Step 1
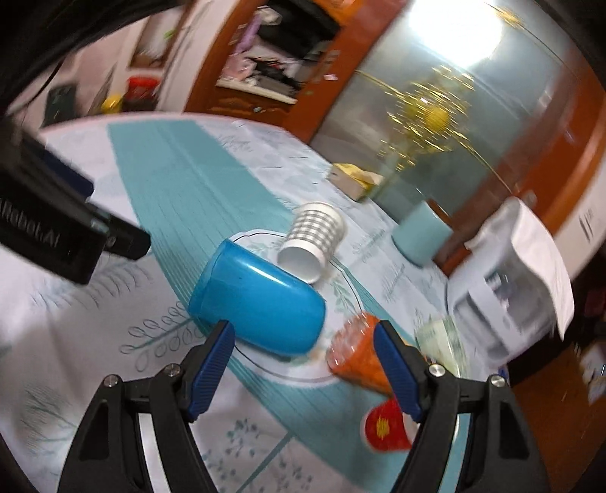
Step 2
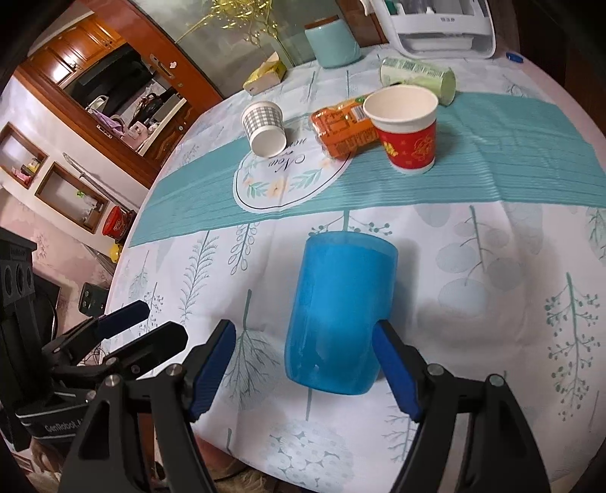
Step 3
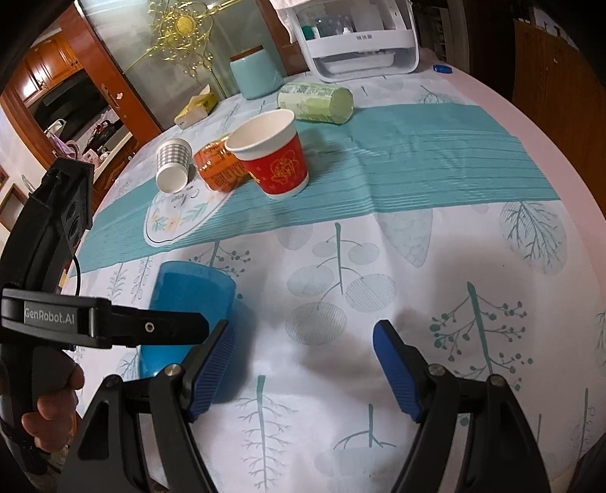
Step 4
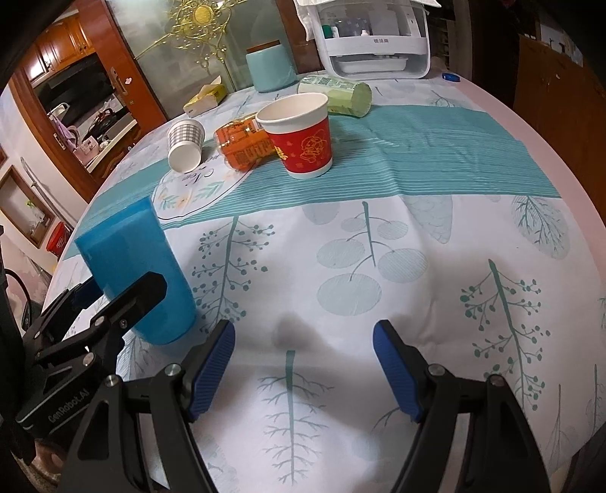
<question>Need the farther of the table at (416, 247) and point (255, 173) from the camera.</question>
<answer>point (255, 173)</answer>
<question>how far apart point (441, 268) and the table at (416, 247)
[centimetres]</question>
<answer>2.5 centimeters</answer>
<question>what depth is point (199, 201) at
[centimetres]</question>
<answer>25.9 centimeters</answer>
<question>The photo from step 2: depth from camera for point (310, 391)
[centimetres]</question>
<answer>17.1 centimeters</answer>
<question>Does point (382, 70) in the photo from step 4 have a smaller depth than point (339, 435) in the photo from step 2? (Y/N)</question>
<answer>N</answer>
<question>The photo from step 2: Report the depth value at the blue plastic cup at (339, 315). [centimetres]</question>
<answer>13.3 centimeters</answer>
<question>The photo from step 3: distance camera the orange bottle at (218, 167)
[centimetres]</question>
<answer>23.4 centimeters</answer>
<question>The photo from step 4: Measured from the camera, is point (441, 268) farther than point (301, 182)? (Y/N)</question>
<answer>N</answer>
